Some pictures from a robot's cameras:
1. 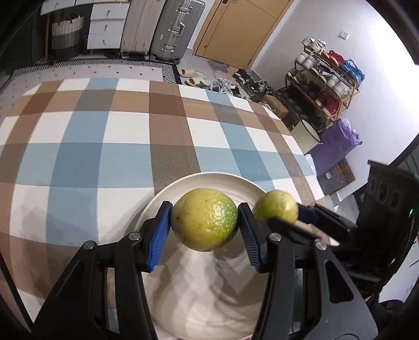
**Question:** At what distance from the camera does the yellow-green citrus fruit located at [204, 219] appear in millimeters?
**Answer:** 95

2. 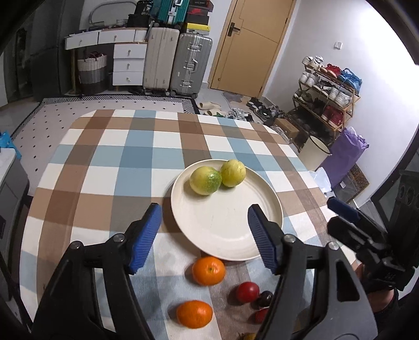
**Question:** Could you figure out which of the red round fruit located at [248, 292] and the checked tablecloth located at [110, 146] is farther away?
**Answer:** checked tablecloth

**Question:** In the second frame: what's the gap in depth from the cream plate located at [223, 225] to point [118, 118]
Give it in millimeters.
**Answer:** 167

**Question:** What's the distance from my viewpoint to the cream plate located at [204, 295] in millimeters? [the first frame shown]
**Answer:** 140

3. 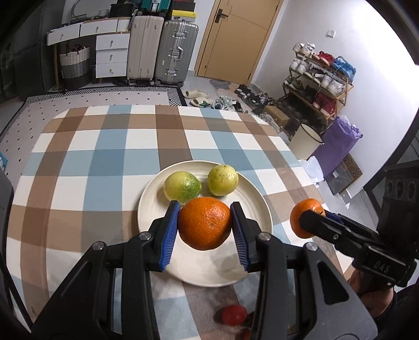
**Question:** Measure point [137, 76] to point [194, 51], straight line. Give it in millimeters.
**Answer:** 1172

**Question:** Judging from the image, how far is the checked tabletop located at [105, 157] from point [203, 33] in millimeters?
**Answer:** 2658

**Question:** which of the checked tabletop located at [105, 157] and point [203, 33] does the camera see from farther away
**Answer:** point [203, 33]

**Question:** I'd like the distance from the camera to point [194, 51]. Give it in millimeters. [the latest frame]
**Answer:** 2192

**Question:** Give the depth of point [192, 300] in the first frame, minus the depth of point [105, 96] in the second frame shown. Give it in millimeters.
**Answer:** -1484

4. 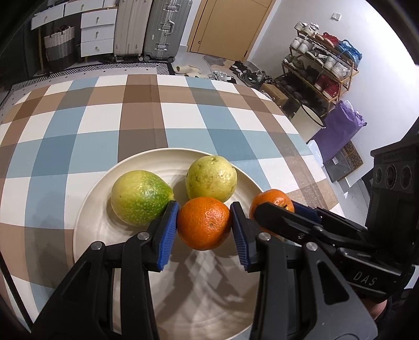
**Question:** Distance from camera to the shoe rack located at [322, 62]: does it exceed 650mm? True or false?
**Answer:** true

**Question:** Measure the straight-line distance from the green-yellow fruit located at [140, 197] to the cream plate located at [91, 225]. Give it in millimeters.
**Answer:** 69

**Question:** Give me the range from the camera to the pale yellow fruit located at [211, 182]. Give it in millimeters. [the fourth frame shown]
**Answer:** 157

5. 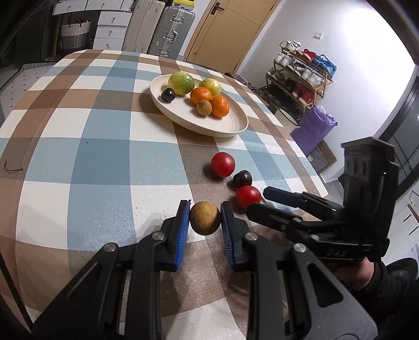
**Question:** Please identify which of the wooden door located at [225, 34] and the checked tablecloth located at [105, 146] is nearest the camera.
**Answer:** checked tablecloth

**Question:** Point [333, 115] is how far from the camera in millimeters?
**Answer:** 1375

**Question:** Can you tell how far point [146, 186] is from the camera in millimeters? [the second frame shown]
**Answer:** 306

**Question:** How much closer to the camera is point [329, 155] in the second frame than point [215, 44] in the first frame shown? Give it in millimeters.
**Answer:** 930

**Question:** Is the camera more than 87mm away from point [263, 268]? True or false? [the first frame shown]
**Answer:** false

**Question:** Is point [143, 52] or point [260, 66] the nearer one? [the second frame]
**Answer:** point [143, 52]

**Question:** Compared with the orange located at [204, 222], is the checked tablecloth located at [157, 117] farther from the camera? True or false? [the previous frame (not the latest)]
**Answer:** true

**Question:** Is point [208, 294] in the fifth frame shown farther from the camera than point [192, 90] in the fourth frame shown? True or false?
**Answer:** false

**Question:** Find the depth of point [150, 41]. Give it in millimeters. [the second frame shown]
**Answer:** 1360

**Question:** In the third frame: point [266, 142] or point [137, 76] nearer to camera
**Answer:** point [266, 142]

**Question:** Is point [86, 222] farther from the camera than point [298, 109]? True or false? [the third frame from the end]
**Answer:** false

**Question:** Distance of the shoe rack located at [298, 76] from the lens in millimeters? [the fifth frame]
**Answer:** 1430

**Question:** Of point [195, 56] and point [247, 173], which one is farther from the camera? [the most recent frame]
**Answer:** point [195, 56]

